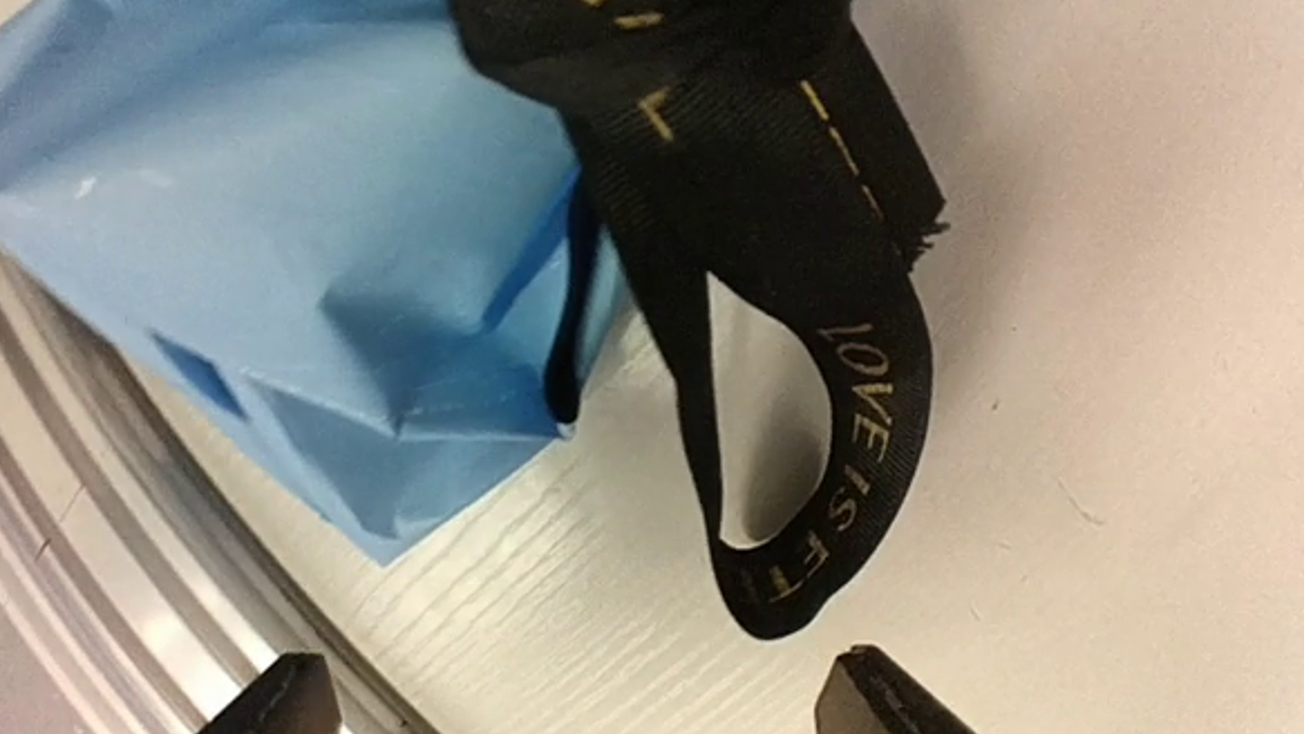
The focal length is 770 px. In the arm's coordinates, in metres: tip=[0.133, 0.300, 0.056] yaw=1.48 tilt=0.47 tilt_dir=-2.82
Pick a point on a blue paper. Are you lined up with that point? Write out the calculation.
Blue paper: pixel (238, 144)
Spot straight below the gripper: (649, 542)
Error right in the image: about -0.044 m
Error up in the image: about 0.073 m
Image right, in the arm's axes = (cos(yaw), sin(yaw)) = (cos(1.48), sin(1.48)) = (0.091, 0.996)
Image up, in the arm's axes = (-sin(yaw), cos(yaw)) = (-0.996, 0.091)
Move = error right * image right + error up * image up = -0.044 * (0.091, 0.996) + 0.073 * (-0.996, 0.091) = (-0.077, -0.037) m
Target = tip + move = (0.133, 0.300) + (-0.077, -0.037) = (0.056, 0.263) m
Length of the move = sqrt((-0.077)^2 + (-0.037)^2) = 0.085 m
Lined up (within 0.02 m)? 0.085 >= 0.02, so no
